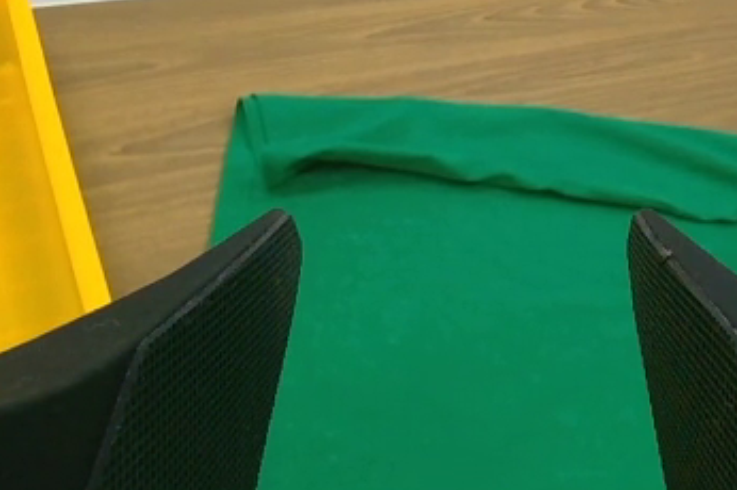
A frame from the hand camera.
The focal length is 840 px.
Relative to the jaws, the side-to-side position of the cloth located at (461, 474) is 0.01 m left.
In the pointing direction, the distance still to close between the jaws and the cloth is 0.05 m.
